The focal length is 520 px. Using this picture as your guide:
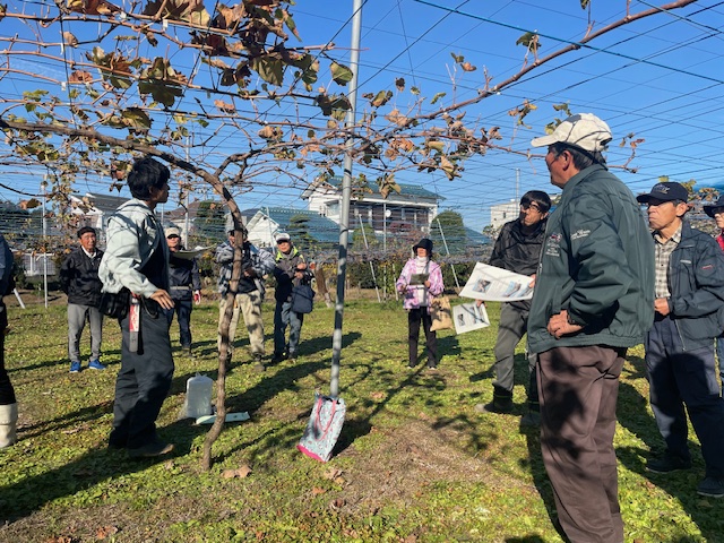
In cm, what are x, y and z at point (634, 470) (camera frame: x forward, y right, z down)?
(396, 209, 152)

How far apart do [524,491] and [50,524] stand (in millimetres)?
2999

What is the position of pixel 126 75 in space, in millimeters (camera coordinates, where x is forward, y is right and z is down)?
(2574, -1176, -979)

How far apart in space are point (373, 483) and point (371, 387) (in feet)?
8.64

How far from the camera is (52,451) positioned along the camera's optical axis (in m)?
4.20

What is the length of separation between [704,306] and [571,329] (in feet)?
5.14

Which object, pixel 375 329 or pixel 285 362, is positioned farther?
pixel 375 329

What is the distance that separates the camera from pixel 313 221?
22.8m

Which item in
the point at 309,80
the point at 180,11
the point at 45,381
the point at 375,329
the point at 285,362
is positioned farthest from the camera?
the point at 375,329

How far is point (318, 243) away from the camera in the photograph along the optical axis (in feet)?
69.2

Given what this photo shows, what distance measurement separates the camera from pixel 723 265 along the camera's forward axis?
3.57 m

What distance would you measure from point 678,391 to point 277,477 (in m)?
3.01

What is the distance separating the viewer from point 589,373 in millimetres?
2674

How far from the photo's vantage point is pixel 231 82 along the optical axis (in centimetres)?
267

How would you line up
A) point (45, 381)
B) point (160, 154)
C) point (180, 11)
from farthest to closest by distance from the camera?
point (45, 381), point (160, 154), point (180, 11)

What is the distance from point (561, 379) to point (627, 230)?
0.84 m

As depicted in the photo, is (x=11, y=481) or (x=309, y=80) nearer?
(x=309, y=80)

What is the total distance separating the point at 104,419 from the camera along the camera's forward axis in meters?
5.07

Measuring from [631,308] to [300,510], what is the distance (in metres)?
2.29

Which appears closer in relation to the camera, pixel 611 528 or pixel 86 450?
pixel 611 528

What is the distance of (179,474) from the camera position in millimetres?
3760

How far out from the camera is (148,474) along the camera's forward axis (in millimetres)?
3746

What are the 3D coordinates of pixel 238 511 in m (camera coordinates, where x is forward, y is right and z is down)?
(3.24, -0.78, 1.51)
